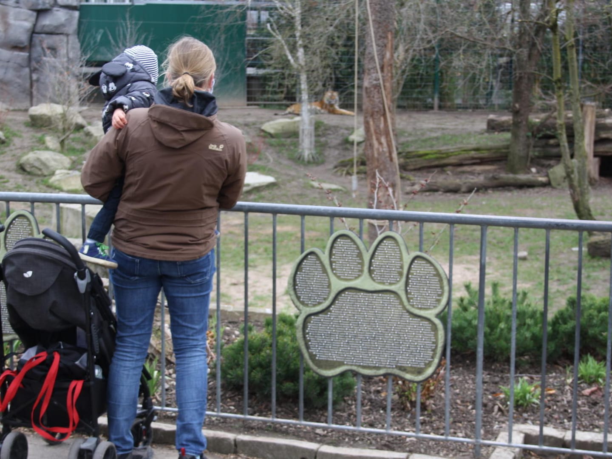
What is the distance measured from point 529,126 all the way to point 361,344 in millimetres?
13824

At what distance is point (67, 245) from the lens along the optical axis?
10.2 feet

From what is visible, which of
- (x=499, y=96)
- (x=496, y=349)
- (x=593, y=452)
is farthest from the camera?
(x=499, y=96)

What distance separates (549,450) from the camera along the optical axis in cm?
378

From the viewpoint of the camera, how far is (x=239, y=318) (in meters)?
5.97

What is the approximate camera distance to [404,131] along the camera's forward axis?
1940cm

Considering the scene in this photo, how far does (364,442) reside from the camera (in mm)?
3997

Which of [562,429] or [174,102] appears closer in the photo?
[174,102]

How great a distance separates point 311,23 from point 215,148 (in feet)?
39.6

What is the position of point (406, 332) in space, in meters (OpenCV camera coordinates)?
(0.50, 0.51, 3.79)

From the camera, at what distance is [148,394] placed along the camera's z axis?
3706 millimetres

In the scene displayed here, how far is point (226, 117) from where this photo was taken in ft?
65.4

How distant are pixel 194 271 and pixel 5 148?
45.2 ft

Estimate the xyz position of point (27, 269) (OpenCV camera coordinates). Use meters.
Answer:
(-1.14, 0.16, 3.12)

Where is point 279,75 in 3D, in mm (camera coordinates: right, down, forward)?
(-680, -3956, 19529)

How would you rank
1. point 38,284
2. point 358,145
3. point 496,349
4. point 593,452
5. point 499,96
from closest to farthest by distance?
1. point 38,284
2. point 593,452
3. point 496,349
4. point 358,145
5. point 499,96

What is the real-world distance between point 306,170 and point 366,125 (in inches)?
333

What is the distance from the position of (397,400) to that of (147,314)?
1720mm

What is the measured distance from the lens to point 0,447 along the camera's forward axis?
11.0 feet

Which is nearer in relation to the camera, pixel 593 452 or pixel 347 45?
pixel 593 452

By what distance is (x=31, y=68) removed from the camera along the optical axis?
21.0 metres

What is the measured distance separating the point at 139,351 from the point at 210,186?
82cm

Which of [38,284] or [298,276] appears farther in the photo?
[298,276]
